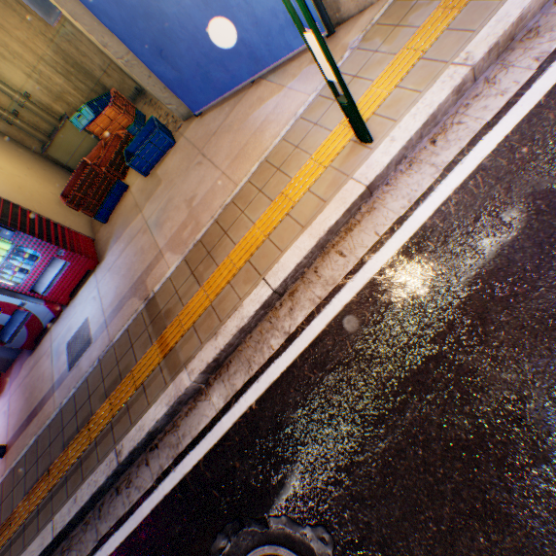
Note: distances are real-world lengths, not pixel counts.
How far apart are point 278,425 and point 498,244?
7.86ft

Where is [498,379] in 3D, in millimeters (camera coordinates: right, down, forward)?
(1487, 689, 2040)

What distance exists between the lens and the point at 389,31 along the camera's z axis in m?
3.67

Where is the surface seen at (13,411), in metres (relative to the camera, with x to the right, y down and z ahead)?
(-4.94, 2.51, 5.86)

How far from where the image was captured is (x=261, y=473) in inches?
109

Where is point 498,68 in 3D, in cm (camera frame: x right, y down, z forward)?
(204, -193, 289)

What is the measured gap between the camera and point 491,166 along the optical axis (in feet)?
8.56

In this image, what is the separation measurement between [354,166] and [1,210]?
555 centimetres

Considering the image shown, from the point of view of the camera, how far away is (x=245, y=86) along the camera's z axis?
5.24m

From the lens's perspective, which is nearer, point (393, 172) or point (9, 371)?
point (393, 172)

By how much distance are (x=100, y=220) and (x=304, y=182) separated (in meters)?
4.88

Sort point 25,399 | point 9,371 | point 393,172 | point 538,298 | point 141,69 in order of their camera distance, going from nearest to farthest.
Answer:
point 538,298, point 393,172, point 141,69, point 25,399, point 9,371

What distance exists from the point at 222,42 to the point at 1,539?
25.4ft

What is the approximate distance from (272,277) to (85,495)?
3.53 meters

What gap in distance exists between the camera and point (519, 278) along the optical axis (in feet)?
7.18

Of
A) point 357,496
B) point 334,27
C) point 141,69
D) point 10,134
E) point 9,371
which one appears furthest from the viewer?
point 10,134

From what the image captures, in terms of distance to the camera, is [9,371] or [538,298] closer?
[538,298]

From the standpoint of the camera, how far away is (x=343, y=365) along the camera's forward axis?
2704 mm

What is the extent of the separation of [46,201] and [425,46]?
6.95 metres

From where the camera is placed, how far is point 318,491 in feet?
7.98

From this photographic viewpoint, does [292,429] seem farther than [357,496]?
Yes

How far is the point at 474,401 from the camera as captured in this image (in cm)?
207

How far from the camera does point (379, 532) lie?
210 cm
